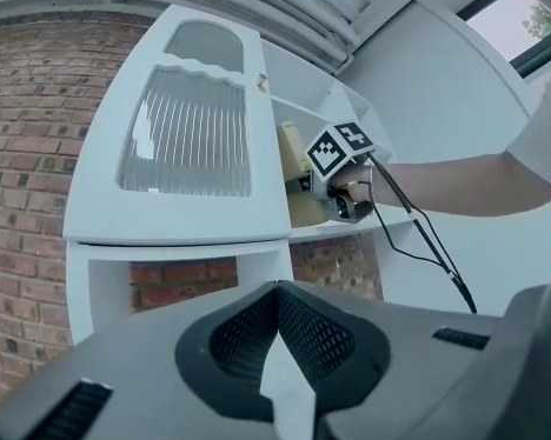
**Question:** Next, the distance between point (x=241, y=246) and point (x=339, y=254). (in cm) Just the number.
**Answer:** 67.4

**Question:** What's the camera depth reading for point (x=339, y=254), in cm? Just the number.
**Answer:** 81.4

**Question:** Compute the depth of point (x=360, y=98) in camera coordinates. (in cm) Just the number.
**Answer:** 70.1

